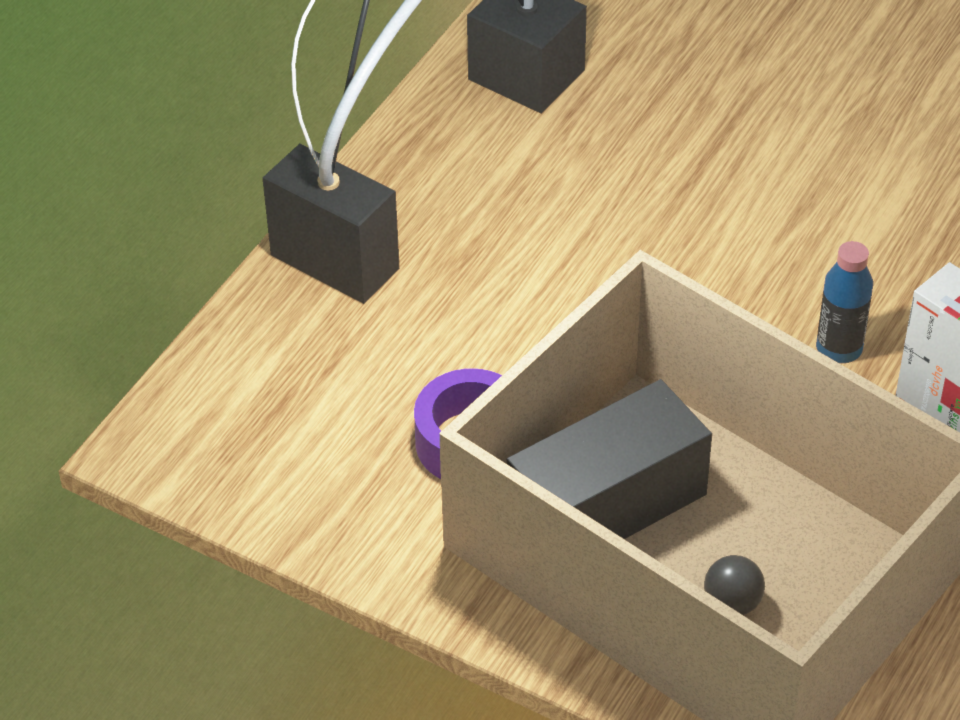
what is distance of the bottle at column 845, row 305 to the camera
Answer in a sentence. -> The camera sees the bottle at column 845, row 305 at a depth of 7.9 ft.
Find which of the surface at column 243, row 648 and the box at column 625, row 461 lies farther from the camera. Answer in a sentence. -> Comparing the surface at column 243, row 648 with the box at column 625, row 461, the object at greater depth is the surface at column 243, row 648.
which is deeper the surface at column 501, row 457 or the surface at column 332, row 679
Answer in a sentence. -> Looking at the surface at column 501, row 457 and the surface at column 332, row 679, the one further back is the surface at column 332, row 679.
Does the camera see the surface at column 435, row 220 from a shorter distance than the ball at column 736, row 583? -> no
Between the box at column 625, row 461 and the bottle at column 845, row 305, how far is it? Answer in a sentence. -> As the crow flies, the bottle at column 845, row 305 to the box at column 625, row 461 is 1.0 ft.
Give the depth of the surface at column 720, row 545 relative to the camera. Answer in a sentence. -> The surface at column 720, row 545 sits 7.6 ft from the camera.
